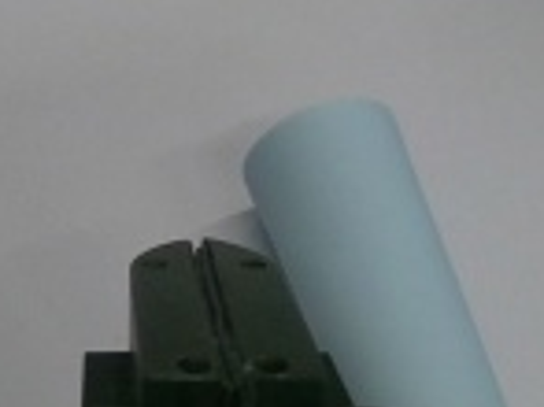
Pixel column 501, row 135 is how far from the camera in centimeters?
20 cm.
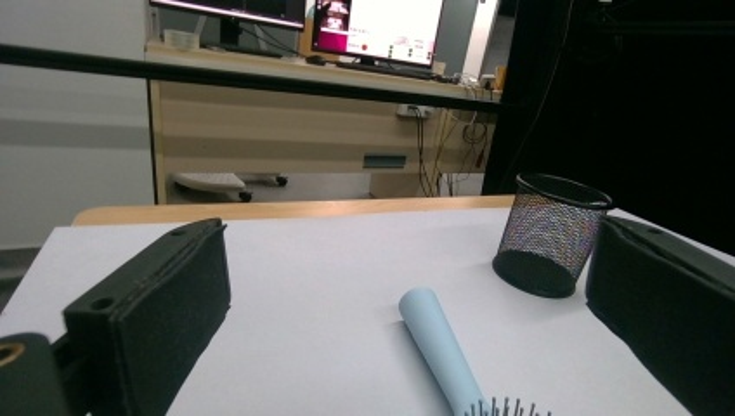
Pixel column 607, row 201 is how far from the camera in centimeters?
34 cm.
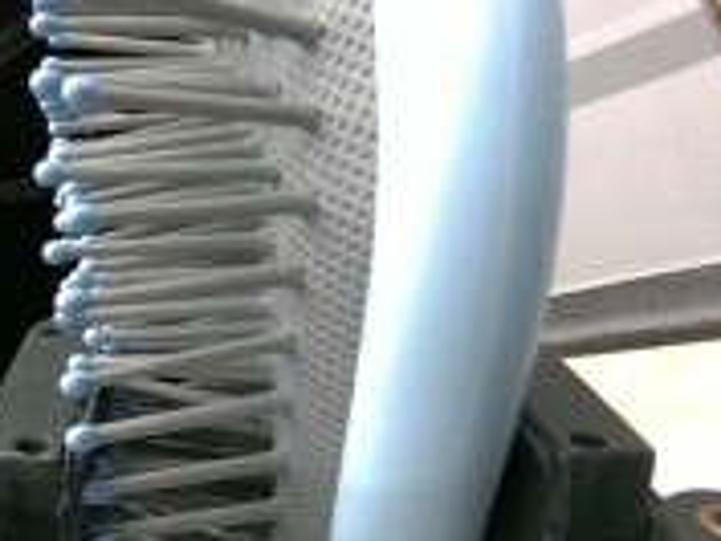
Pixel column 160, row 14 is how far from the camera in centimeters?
8 cm.
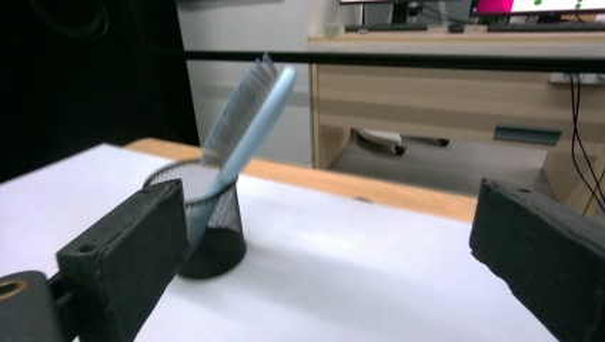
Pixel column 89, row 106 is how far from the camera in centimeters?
135 cm.
